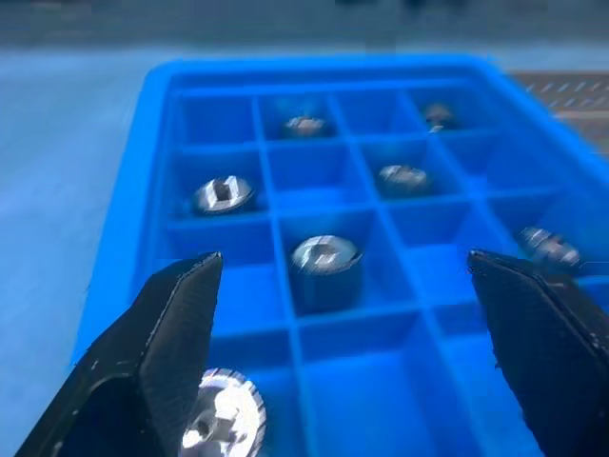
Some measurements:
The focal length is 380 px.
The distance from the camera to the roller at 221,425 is 12.7 cm.
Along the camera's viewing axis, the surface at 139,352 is 6.0 cm out.
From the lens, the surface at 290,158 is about 22.4 cm away.
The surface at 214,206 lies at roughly 20.1 cm from the camera.
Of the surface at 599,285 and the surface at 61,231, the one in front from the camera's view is the surface at 599,285.
